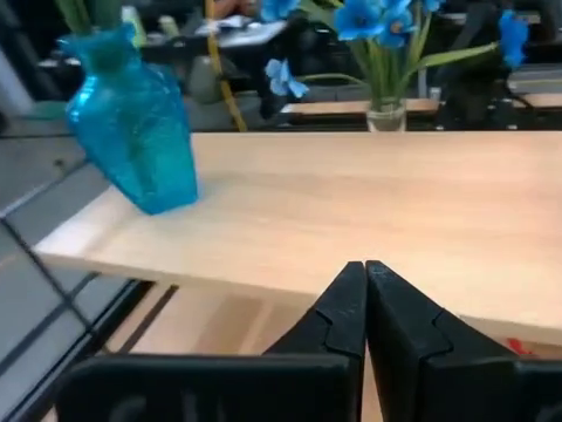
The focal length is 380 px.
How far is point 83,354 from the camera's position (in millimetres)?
387

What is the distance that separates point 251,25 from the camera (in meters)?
2.163

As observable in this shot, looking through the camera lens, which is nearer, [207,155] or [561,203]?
[561,203]

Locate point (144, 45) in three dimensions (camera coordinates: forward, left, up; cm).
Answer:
(213.9, 73.5, 90.1)

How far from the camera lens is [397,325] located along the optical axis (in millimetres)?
69

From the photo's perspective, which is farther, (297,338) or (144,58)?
(144,58)

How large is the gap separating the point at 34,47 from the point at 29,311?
3.520 meters

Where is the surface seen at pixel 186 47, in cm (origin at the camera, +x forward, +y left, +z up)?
(203.7, 48.6, 85.4)

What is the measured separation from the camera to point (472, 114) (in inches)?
22.73

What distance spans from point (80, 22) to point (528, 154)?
0.318 m

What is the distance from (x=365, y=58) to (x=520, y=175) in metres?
0.182

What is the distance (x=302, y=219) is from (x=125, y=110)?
0.136m

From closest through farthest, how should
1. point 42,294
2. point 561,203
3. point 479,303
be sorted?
1. point 479,303
2. point 561,203
3. point 42,294

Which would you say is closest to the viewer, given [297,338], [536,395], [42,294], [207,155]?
[536,395]

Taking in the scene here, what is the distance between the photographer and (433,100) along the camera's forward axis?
70.9cm

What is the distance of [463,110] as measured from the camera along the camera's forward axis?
58.8 centimetres

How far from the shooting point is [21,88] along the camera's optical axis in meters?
4.275

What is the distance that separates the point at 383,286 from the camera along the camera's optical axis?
3.32 inches

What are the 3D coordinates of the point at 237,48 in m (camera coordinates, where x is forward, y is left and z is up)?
(1.914, 0.213, 0.805)

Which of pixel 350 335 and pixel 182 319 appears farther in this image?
pixel 182 319

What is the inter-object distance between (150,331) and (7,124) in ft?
15.923

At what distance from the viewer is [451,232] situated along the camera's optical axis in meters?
0.222

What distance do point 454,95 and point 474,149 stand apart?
0.348 metres
